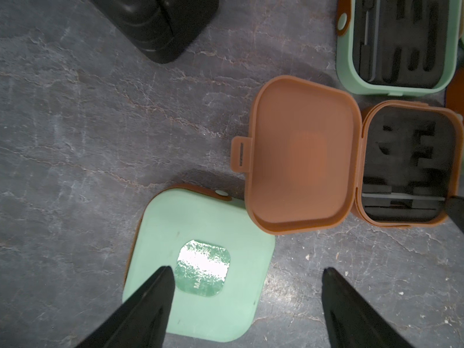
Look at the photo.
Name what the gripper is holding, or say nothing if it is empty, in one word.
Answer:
nothing
What's the distance to the shiny green sticker near (202, 268) from the camera position? Tell me briefly.
Answer:
Maybe 153 mm.
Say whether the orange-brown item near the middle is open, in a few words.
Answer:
Yes, it is open.
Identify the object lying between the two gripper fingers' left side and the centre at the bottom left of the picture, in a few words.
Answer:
a closed mint-green case
What gripper opening do I need for the shiny green sticker near (202, 268)? Tell me briefly.
Answer:
Around 40 mm across.
